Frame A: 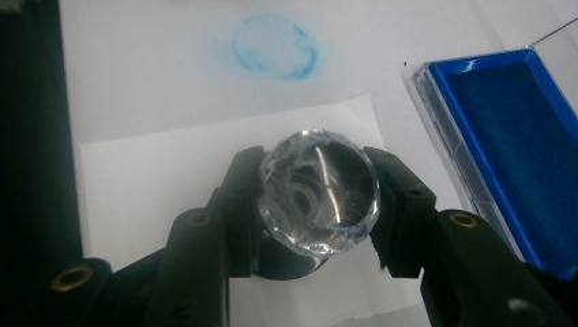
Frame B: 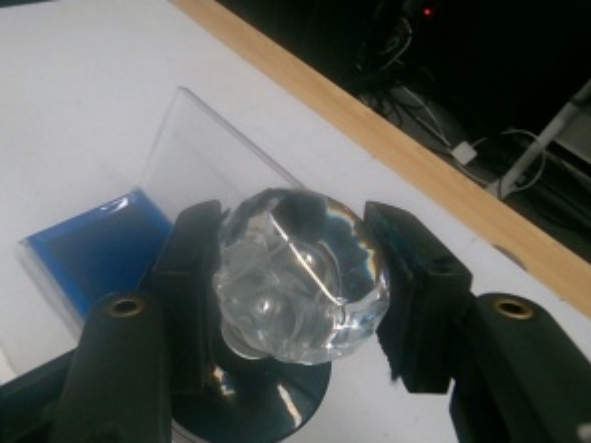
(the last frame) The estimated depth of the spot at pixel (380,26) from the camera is 175.2 centimetres.
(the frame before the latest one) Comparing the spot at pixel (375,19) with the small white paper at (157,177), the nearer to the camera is the small white paper at (157,177).
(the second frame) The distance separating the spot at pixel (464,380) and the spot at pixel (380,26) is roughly 188.0 centimetres.
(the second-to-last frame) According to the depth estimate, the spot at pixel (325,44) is 17.8 centimetres from the camera.
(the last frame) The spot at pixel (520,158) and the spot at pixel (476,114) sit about 28.3 centimetres from each other.
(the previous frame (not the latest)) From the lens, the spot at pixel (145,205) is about 12.7 centimetres away.
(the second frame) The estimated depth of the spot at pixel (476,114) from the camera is 181.2 centimetres.
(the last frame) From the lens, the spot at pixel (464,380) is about 7.6 centimetres away.
